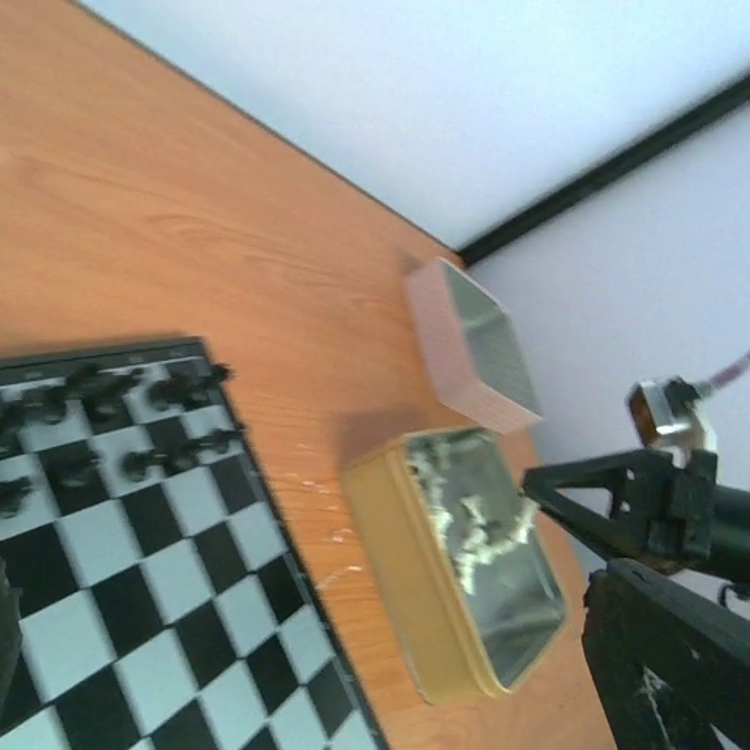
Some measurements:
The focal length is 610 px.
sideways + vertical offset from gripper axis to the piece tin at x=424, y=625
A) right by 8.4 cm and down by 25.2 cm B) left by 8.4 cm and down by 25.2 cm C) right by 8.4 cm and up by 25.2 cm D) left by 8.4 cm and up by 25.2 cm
A
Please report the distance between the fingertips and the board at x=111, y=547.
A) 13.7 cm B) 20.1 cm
B
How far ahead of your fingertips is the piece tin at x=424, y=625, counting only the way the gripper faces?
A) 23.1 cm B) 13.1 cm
A
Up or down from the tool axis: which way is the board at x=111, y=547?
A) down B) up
A
